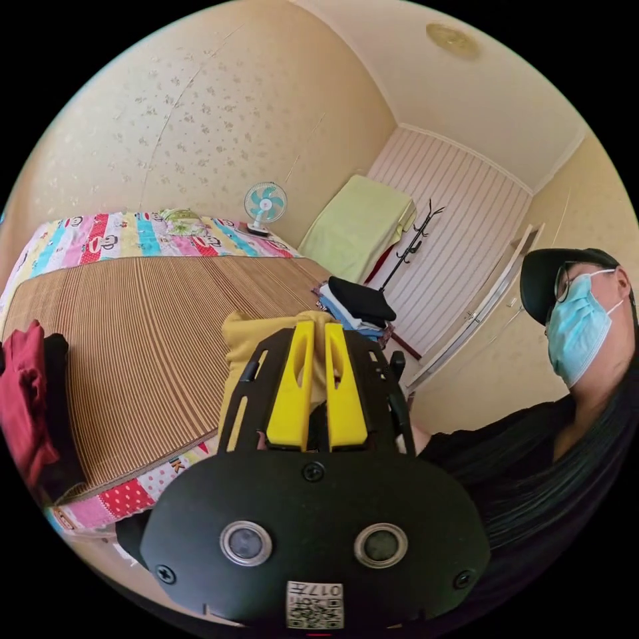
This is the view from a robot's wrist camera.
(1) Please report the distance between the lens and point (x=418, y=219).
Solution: 216.6 cm.
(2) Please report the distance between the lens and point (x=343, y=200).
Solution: 219.1 cm.
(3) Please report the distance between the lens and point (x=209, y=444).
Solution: 29.8 cm.
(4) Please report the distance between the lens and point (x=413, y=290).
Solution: 245.3 cm.
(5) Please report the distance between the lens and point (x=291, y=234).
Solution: 223.0 cm.
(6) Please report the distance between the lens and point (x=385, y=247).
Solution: 227.4 cm.
